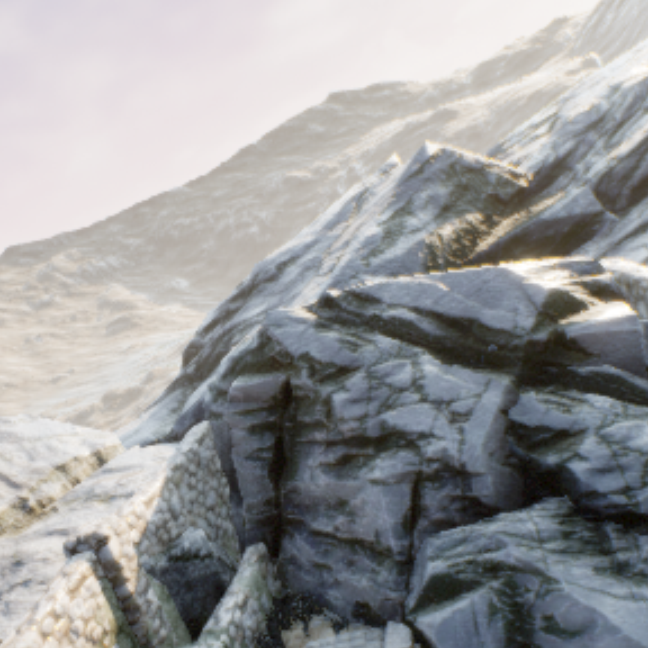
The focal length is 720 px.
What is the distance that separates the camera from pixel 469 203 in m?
19.4

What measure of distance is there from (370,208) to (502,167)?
12.2 ft

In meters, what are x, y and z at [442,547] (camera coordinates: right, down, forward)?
(1.53, 3.09, 10.15)

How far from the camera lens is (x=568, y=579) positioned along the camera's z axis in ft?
30.3

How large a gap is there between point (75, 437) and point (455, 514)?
11779 millimetres

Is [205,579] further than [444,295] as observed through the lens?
No

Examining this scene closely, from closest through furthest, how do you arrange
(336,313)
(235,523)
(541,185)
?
(336,313) < (235,523) < (541,185)

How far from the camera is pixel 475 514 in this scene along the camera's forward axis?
34.1 ft

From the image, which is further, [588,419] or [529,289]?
[529,289]

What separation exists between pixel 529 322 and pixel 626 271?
2.54 m

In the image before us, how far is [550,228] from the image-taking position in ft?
58.5

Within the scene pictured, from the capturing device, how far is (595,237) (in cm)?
1778

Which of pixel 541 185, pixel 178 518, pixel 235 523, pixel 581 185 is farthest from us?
pixel 541 185

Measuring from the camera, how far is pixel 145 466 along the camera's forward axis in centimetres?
1540

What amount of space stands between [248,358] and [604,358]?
6.05 meters

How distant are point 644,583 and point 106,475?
1063cm

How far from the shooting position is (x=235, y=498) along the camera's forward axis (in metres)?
14.6

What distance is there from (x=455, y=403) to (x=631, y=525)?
2.63 metres

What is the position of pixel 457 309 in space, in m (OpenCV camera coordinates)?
(2.05, -0.17, 12.49)

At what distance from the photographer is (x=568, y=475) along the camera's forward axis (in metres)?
10.3

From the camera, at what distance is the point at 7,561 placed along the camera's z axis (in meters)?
12.1

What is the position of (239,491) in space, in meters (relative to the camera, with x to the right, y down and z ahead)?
(-1.78, 3.49, 14.56)

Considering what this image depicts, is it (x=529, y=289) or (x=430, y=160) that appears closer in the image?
(x=529, y=289)
